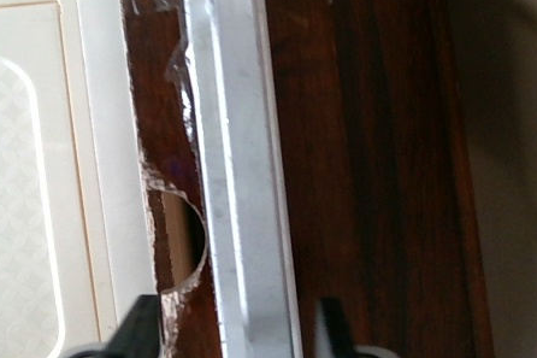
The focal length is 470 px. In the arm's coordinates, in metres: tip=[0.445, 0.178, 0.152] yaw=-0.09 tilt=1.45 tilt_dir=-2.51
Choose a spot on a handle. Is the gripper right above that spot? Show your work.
Handle: at (241, 175)
Where the gripper would land: (231, 293)
Gap right in the image: about -0.024 m (measured in the arm's xy plane; from this camera angle, the point appears right of the landing spot)
Gap up in the image: about 0.036 m
Image right, in the arm's axes = (cos(yaw), sin(yaw)) = (cos(-0.09), sin(-0.09)) = (0.996, -0.090)
Image up, in the arm's axes = (-sin(yaw), cos(yaw)) = (0.090, 0.996)
Move = gap right * image right + gap up * image up = -0.024 * (0.996, -0.090) + 0.036 * (0.090, 0.996) = (-0.021, 0.038) m
New position = tip + move = (0.445, 0.178) + (-0.021, 0.038) = (0.424, 0.216) m
Distance to move = sqrt((-0.021)^2 + 0.038^2) = 0.043 m
Lined up (within 0.02 m)? 0.043 >= 0.02, so no
